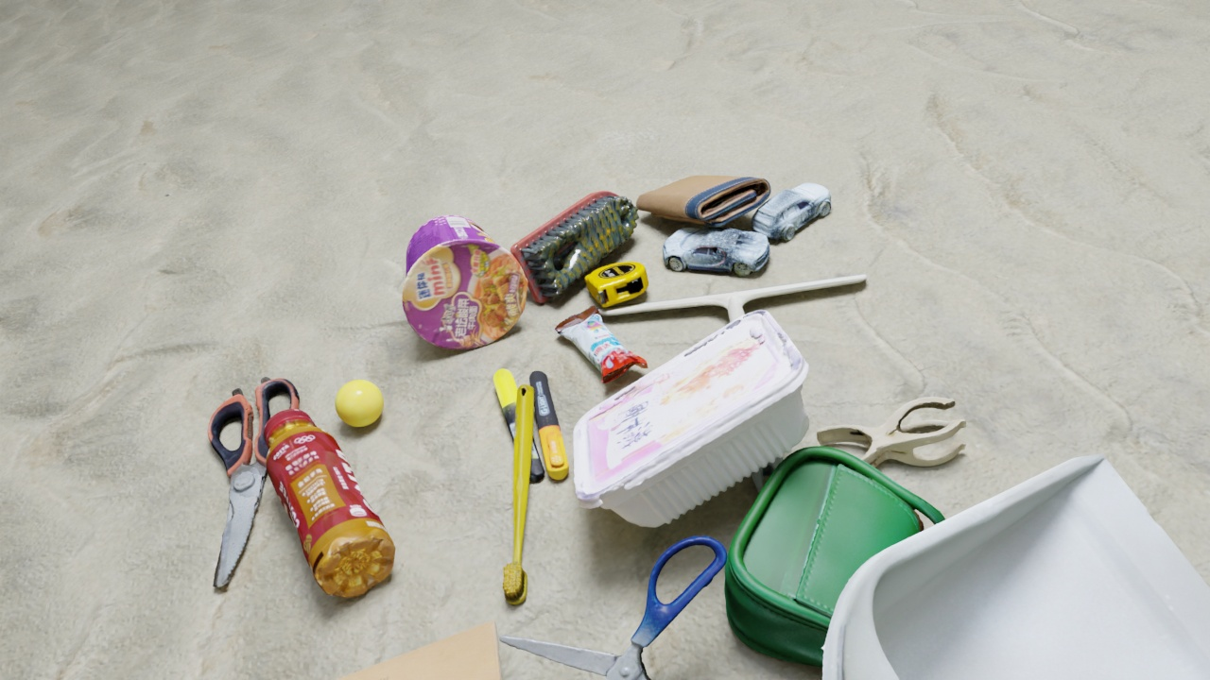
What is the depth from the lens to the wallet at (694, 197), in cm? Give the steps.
Edge pixels: (636, 200), (766, 200)
True size across the view ≈ 13.1 cm
Size in the image = 766 − 636 = 130 px
Focal length ≈ 870 px
Distance from the camera = focal length × true size / size in the image = 870 × 13.1 / 130 = 87.7 cm
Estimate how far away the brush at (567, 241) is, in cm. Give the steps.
Edge pixels: (527, 277), (634, 204)
True size across the view ≈ 12.8 cm
Size in the image = √((634 − 527)² + (277 − 204)²) = 130 px
Distance from the camera = focal length × true size / size in the image = 870 × 12.8 / 130 = 85.7 cm
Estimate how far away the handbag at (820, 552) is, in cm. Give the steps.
Edge pixels: (879, 470), (738, 638)
True size across the view ≈ 13.8 cm
Size in the image = √((879 − 738)² + (638 − 470)²) = 219 px
Distance from the camera = focal length × true size / size in the image = 870 × 13.8 / 219 = 54.8 cm
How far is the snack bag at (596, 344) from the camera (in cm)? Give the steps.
Edge pixels: (555, 328), (647, 367)
True size across the view ≈ 8.7 cm
Size in the image = √((647 − 555)² + (367 − 328)²) = 100 px
Distance from the camera = focal length × true size / size in the image = 870 × 8.7 / 100 = 75.7 cm
